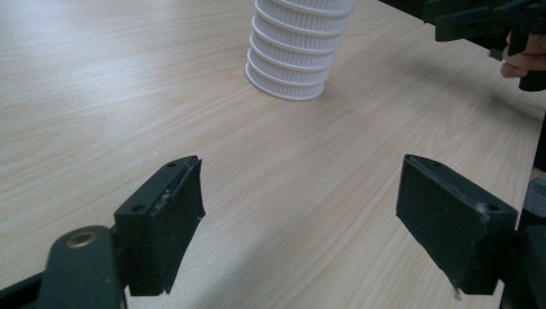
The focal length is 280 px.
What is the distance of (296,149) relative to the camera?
20.8cm

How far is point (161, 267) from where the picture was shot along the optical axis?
6.6cm

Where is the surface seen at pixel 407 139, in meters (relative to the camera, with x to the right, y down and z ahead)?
(0.117, -0.013, 0.244)

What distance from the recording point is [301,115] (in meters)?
0.24

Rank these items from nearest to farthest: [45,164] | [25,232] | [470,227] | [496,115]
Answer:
1. [470,227]
2. [25,232]
3. [45,164]
4. [496,115]

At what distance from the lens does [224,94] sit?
239 mm

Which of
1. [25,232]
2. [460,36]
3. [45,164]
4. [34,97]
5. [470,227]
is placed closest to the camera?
[470,227]

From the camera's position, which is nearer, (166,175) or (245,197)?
(166,175)

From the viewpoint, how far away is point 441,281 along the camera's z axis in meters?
0.15

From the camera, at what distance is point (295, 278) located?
0.465 ft

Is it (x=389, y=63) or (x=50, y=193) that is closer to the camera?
(x=50, y=193)

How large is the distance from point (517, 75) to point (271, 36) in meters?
0.28

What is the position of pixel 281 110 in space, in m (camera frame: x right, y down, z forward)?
(0.007, -0.038, 0.239)

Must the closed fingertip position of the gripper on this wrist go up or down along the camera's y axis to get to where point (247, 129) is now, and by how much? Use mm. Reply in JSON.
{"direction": "up", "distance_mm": 27}

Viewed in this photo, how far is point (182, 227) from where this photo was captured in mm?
79

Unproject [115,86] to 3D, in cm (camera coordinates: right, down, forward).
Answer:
(-12.4, -5.3, 21.8)

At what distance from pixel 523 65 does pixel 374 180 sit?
23.0cm

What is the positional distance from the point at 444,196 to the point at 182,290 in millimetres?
115

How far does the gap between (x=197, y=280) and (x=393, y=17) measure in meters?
0.54

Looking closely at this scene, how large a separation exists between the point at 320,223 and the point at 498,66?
0.45 m

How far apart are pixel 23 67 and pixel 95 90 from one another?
59 mm

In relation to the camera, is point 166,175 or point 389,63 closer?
point 166,175

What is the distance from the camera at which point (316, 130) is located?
228 mm

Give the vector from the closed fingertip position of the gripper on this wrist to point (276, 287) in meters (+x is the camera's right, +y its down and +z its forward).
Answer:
(-0.008, 0.058, 0.023)

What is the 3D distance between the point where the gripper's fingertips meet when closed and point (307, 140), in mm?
107

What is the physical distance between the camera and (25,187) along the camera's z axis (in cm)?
14.8

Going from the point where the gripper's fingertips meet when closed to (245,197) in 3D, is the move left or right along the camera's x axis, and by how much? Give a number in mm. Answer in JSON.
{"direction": "left", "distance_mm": 27}
